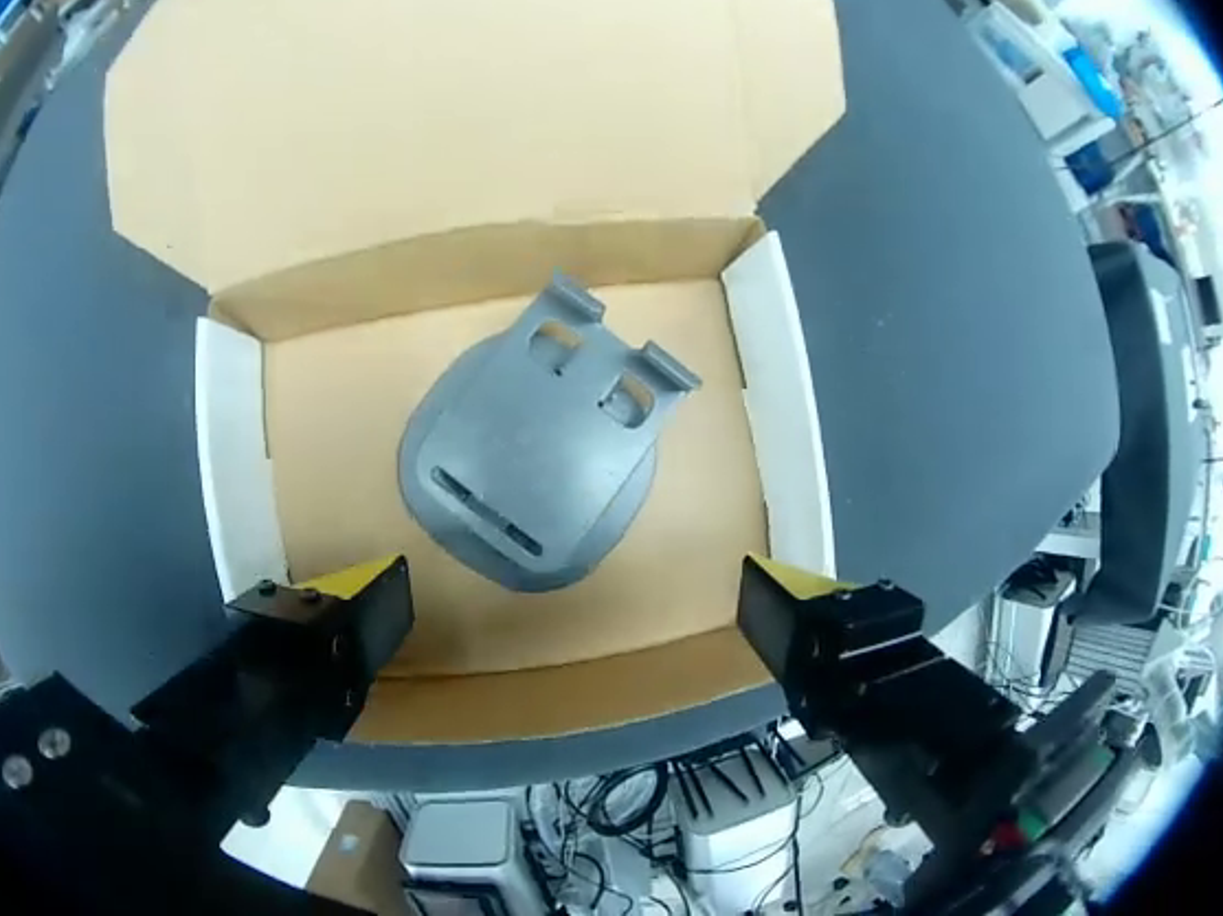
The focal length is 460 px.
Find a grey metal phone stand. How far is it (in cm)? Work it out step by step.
Position in the image: (530, 444)
Edges: (453, 557), (622, 339)
Apparent span = √((622 − 453)² + (557 − 339)²) = 276 px
Real span ≈ 9.8 cm
Depth = focal length × real span ÷ apparent span = 460 × 9.8 ÷ 276 = 16.3 cm
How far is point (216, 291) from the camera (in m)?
0.12
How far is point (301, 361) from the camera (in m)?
0.16
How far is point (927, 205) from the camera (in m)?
0.20
